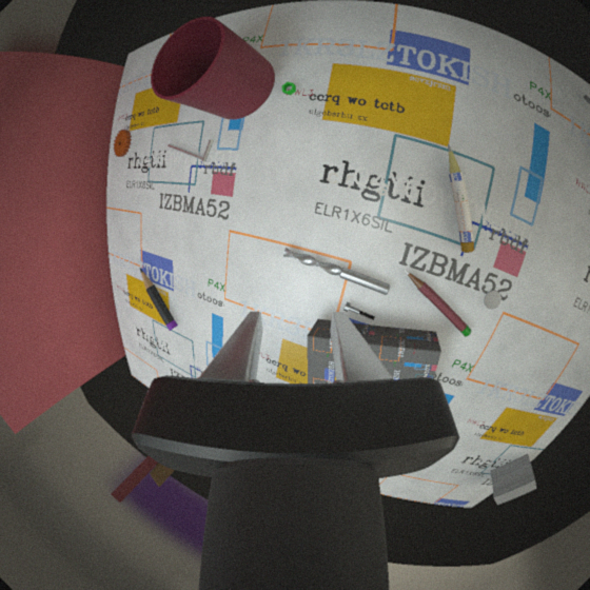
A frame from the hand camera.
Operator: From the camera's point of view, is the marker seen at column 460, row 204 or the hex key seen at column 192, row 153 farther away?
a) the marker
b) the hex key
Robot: b
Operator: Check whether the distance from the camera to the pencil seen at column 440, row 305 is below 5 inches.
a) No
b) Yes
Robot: a
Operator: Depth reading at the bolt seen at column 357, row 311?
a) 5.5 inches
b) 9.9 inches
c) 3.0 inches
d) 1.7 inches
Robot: b
